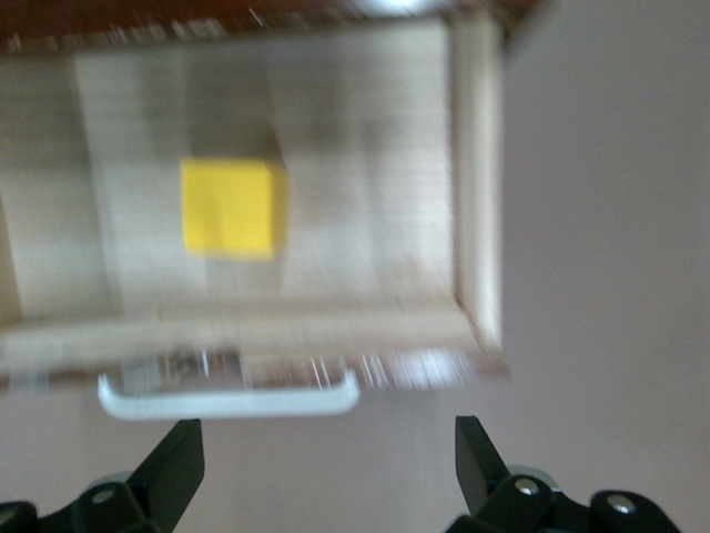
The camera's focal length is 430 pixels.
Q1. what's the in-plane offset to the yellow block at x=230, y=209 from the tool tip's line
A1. left by 5.5 centimeters, up by 8.3 centimeters

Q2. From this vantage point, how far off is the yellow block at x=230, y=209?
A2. 22.4 centimeters

